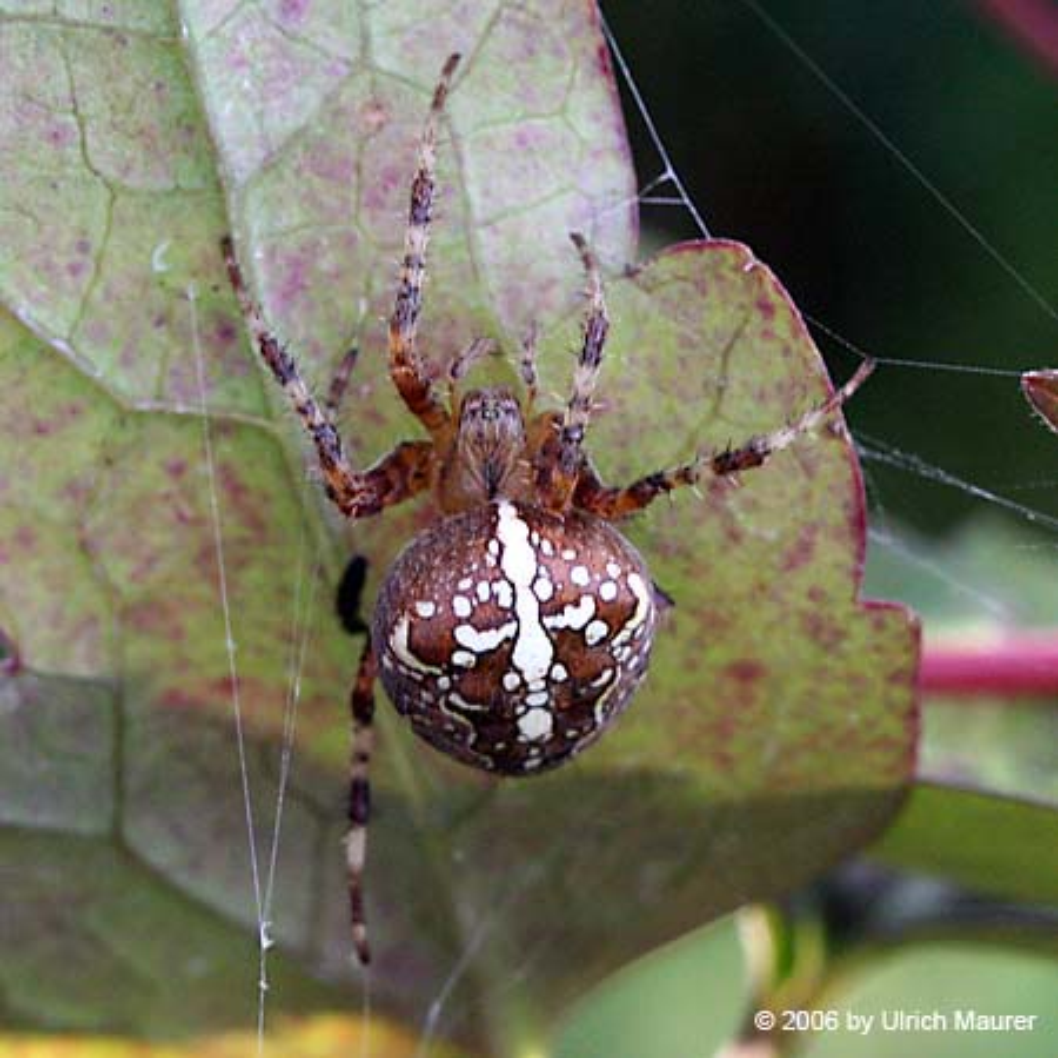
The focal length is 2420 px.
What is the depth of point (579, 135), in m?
0.099
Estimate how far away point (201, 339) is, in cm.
10.3
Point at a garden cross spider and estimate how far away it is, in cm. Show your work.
Position in the image: (492, 548)
Edge pixels: (365, 958), (457, 62)
Apparent span = sqrt((457 - 365)**2 + (958 - 62)**2) = 901 px
True span ~ 3.9 cm
Depth = focal length * true span / apparent span = 2420 * 3.9 / 901 = 10.5 cm
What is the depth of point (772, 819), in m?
0.109
